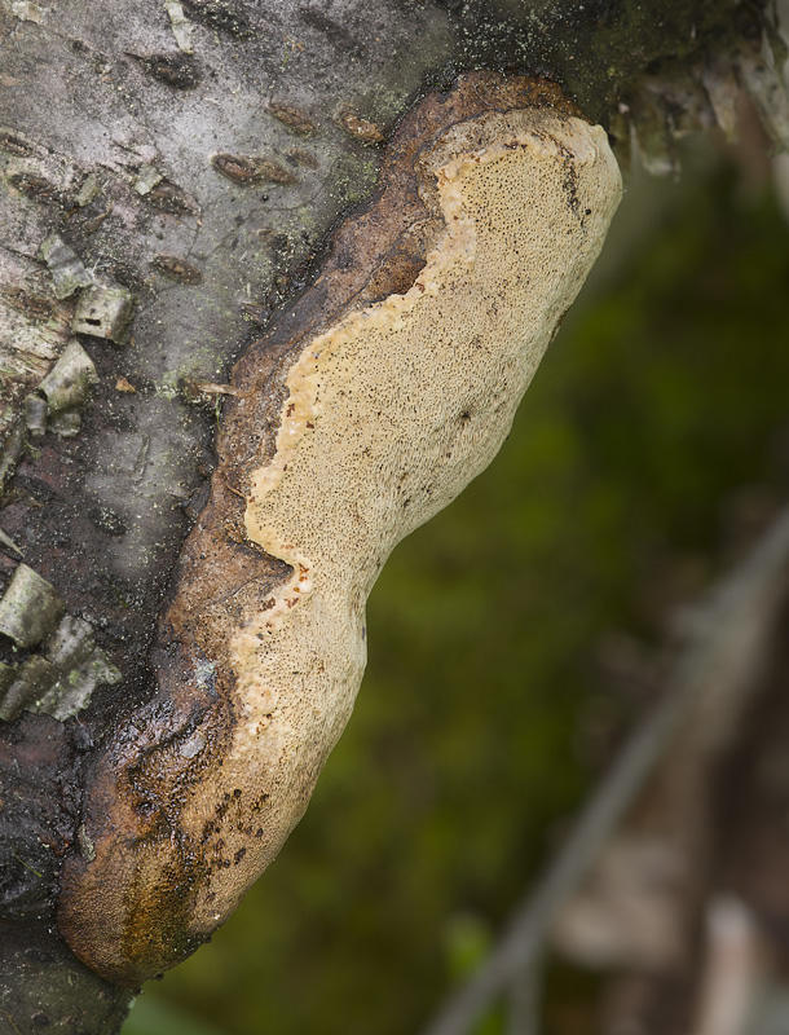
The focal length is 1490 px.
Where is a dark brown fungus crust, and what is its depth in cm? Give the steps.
Position in the image: (285, 577)
Edge pixels: (97, 972), (543, 86)
Apparent size = √((543 - 97)² + (972 - 86)²) = 992 px
Actual size ≈ 10.8 cm
Depth = focal length × actual size / apparent size = 1490 × 10.8 / 992 = 16.2 cm
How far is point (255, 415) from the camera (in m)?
0.16
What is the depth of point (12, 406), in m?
0.16
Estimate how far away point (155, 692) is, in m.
0.16
